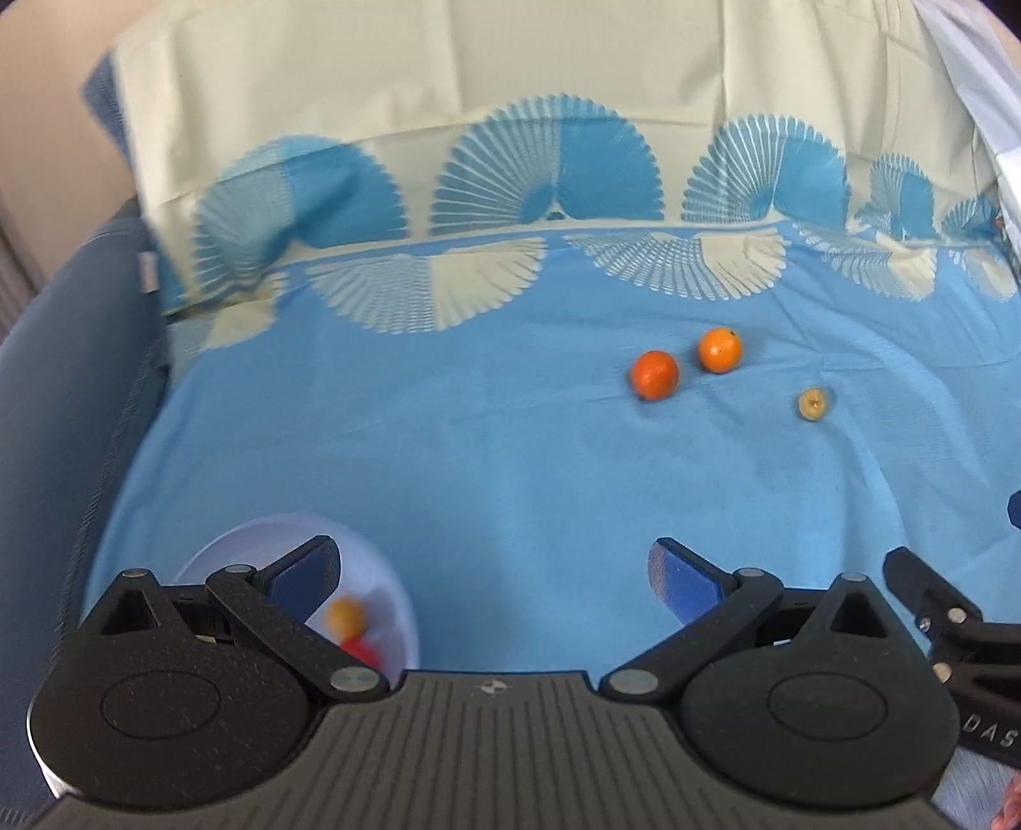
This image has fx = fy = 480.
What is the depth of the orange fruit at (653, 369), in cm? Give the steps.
True size ~ 3.7 cm
Edges: (647, 351), (662, 398)
Size in the image = sqrt((662 - 647)**2 + (398 - 351)**2) = 49 px
Depth = focal length * true size / size in the image = 480 * 3.7 / 49 = 36.2 cm
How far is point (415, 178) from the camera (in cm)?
44.6
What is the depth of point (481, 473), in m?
0.34
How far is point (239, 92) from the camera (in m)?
0.35
